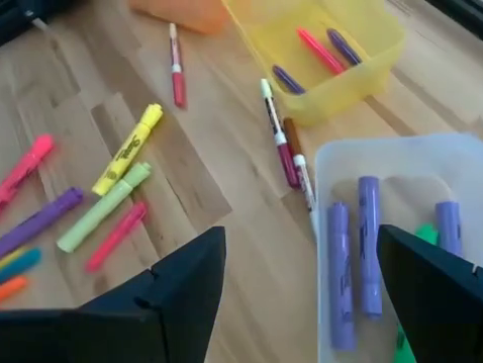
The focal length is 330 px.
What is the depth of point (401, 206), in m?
0.29
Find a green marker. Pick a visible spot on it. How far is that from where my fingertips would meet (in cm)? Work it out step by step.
Where the fingertips would meet: at (306, 238), depth ≈ 10.9 cm
Green marker: at (70, 242), depth ≈ 33.2 cm
Ahead = object depth − fingertip depth = 33.2 − 10.9 = 22.3 cm
Right of the fingertips ≈ -21.9 cm
Down from the fingertips ≈ 4.2 cm
Straight-line distance = √(ahead² + right² + down²) = √(22.3² + (-21.9)² + 4.2²) = 31.5 cm
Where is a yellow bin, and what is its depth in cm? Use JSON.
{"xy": [267, 19], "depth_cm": 41.2}
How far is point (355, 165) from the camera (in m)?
0.31
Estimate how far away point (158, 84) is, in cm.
41.0
